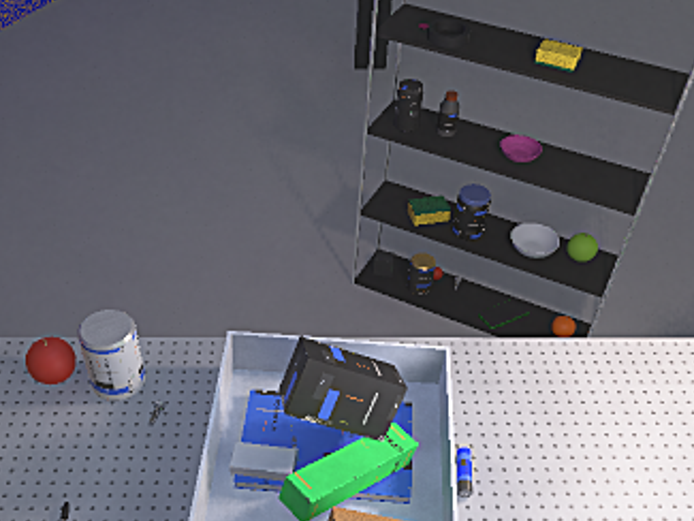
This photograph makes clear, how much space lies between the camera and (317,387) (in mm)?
938

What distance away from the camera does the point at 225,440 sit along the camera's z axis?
1040 mm

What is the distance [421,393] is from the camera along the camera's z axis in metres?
1.120

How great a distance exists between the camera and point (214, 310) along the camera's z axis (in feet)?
7.824

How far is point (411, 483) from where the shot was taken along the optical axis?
3.248 ft

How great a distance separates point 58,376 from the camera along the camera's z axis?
107.2 cm

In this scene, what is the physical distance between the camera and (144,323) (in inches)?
91.73

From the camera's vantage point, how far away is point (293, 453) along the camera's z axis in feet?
3.239
